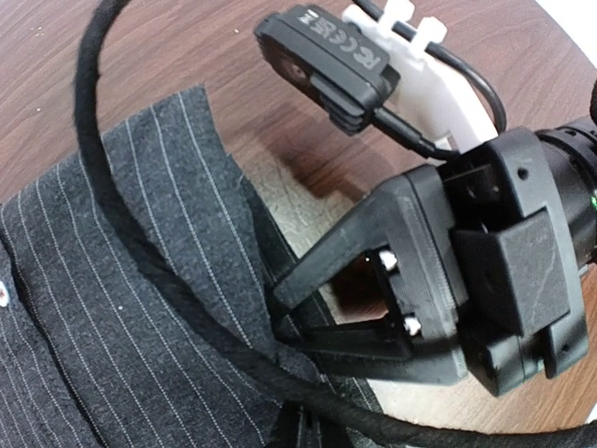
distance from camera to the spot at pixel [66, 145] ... 5.9 inches
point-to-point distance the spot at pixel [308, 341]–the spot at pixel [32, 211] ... 5.9 inches
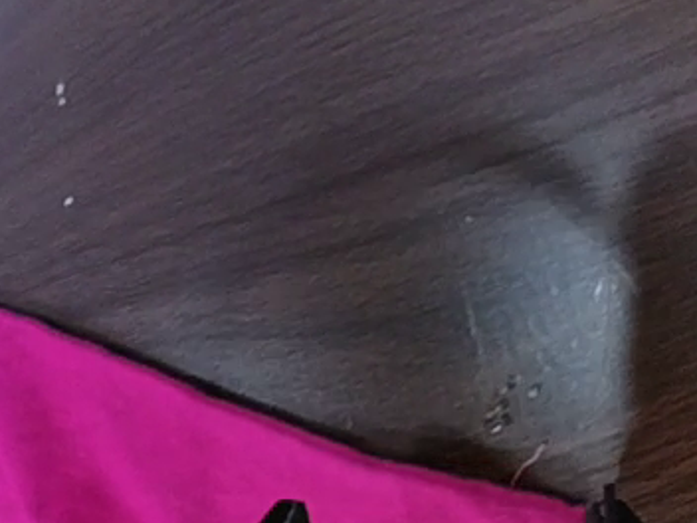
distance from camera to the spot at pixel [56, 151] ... 7.8 inches
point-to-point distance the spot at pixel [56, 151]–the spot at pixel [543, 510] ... 6.7 inches
